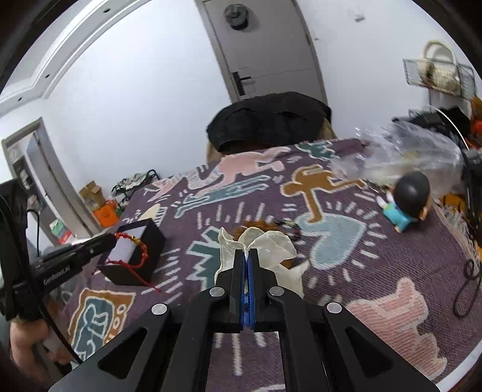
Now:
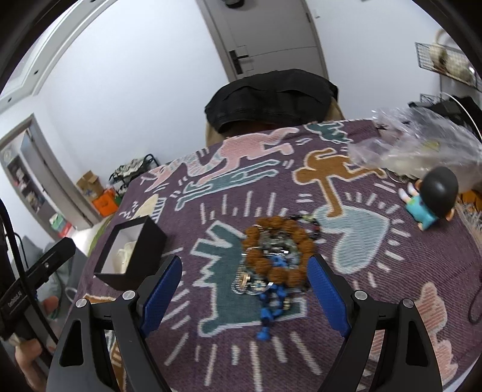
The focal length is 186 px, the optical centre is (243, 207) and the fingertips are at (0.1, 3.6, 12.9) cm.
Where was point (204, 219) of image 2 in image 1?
[200, 225]
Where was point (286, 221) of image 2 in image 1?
[271, 226]
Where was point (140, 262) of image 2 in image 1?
[141, 256]
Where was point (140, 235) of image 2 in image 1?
[142, 235]
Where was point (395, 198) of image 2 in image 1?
[374, 205]
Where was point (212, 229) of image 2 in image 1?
[207, 233]
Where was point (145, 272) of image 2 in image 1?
[145, 266]
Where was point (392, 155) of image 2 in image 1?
[368, 166]
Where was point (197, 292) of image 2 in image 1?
[189, 284]
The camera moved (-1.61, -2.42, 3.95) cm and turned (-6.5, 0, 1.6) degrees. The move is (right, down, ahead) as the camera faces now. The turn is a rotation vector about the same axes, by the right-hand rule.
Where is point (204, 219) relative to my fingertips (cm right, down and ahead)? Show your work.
In image 1: (200, 225)
Lens distortion: small
With the camera's turn undone = (200, 225) rotated by (6.5, 0, -1.6) degrees = (200, 205)
Shift in y = 205 - 219 = -14 px
Pixels from centre = 205 - 207 = -2 px
Depth = (focal length · move down - pixels from centre · move ahead) / shift = (186 · (-2.42) - (-2) · 3.95) / (-14) = (-450.12 - (-7.9)) / (-14) = -442.22 / (-14) = 31.6 cm
Right of the camera ≈ -6.8 cm
Down from the camera ≈ 2.1 cm
Offset = (right, down, depth) - fingertips = (-6.8, 2.1, 31.6) - (0.1, 3.6, 12.9) = (-6.9, -1.5, 18.7) cm
Between the fingers? no
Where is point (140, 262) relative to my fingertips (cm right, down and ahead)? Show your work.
In image 1: (141, 256)
Lens distortion: significant, but it mostly cancels in the depth
With the camera's turn undone = (141, 256) rotated by (6.5, 0, -1.6) degrees = (145, 237)
Shift in y = 237 - 262 = -25 px
Pixels from centre = 237 - 207 = 30 px
Depth = (focal length · move down - pixels from centre · move ahead) / shift = (186 · (-2.42) - 30 · 3.95) / (-25) = (-450.12 - 118.5) / (-25) = -568.62 / (-25) = 22.7 cm
Right of the camera ≈ -14.8 cm
Down from the camera ≈ 7.7 cm
Offset = (right, down, depth) - fingertips = (-14.8, 7.7, 22.7) - (0.1, 3.6, 12.9) = (-14.9, 4.1, 9.8) cm
Between the fingers? no
